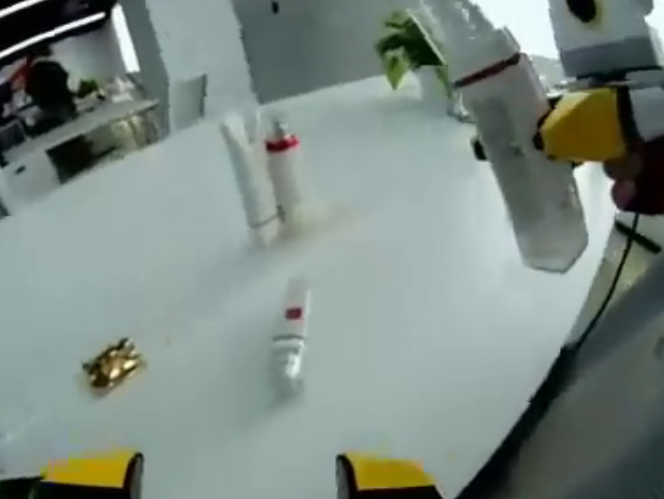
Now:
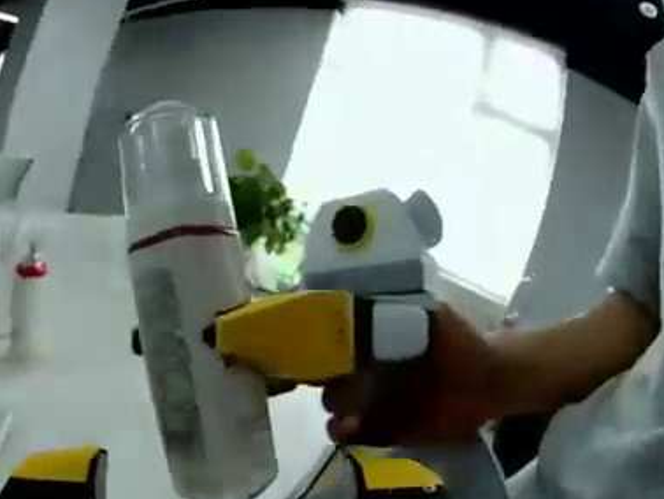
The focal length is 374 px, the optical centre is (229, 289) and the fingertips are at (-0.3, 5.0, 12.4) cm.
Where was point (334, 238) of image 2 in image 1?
[574, 16]
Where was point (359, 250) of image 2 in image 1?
[596, 26]
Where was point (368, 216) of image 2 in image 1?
out of view
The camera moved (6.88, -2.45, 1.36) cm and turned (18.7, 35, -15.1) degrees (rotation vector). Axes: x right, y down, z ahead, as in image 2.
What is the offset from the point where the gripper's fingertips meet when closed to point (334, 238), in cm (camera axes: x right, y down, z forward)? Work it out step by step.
Same point in image 1: (574, 16)
Lens distortion: too large to triangulate
Depth: about 20.4 cm
Right of the camera: about 5.9 cm
Down from the camera: about -2.9 cm
From the fingertips = (right, down, depth) - fingertips = (5.9, -2.9, 20.4) - (-0.3, 5.0, 12.4) = (6.2, -7.9, 8.0) cm
Between the fingers? no
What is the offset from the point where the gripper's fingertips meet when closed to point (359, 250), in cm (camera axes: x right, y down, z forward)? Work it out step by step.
Same point in image 1: (596, 26)
Lens distortion: too large to triangulate
Depth: about 19.4 cm
Right of the camera: about 7.0 cm
Down from the camera: about -2.1 cm
From the fingertips = (right, down, depth) - fingertips = (7.0, -2.1, 19.4) - (-0.3, 5.0, 12.4) = (7.3, -7.1, 7.0) cm
Between the fingers? no
